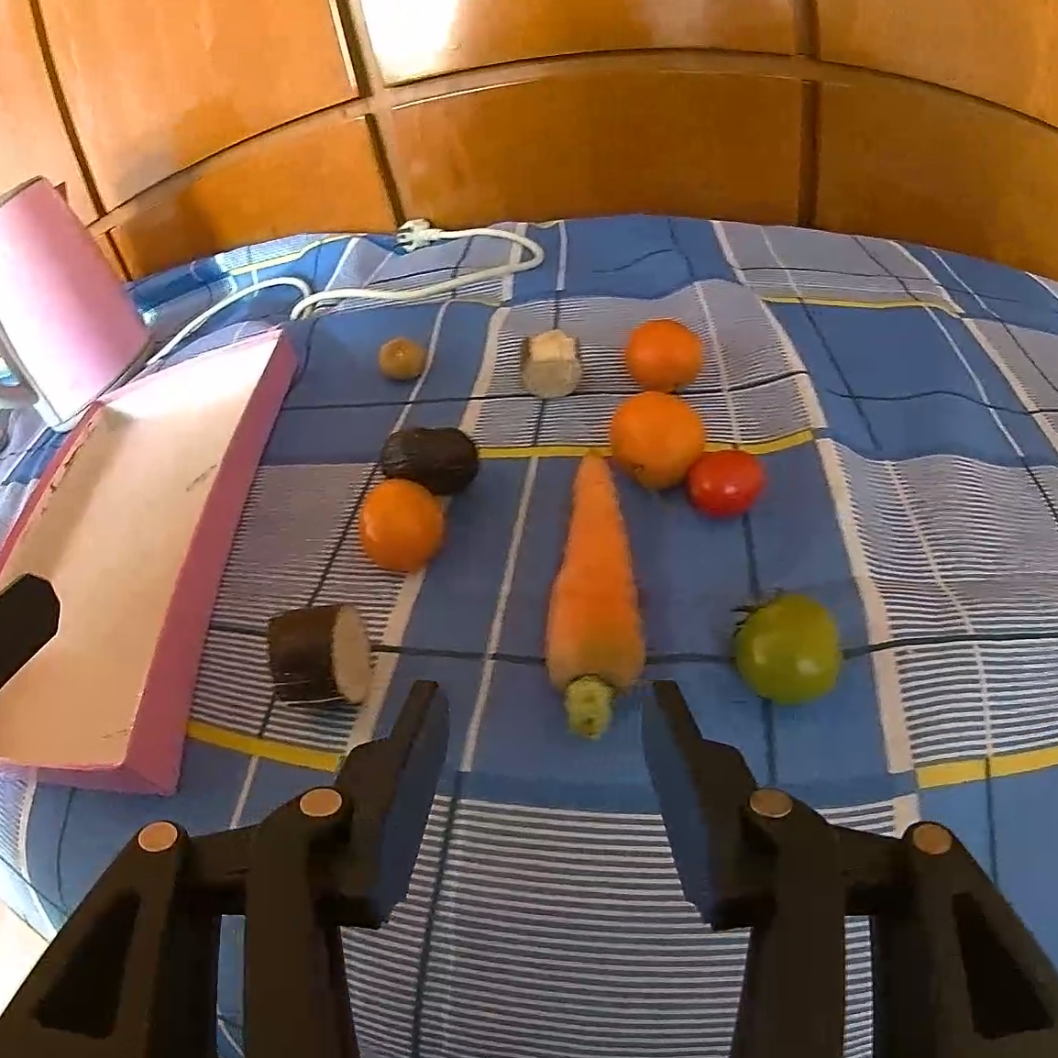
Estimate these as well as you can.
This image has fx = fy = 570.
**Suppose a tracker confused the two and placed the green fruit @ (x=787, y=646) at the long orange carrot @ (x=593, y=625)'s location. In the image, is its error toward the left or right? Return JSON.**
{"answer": "left"}

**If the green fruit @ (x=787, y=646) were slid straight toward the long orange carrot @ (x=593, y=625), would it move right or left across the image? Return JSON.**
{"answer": "left"}

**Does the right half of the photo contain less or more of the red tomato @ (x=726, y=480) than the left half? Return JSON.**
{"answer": "more"}

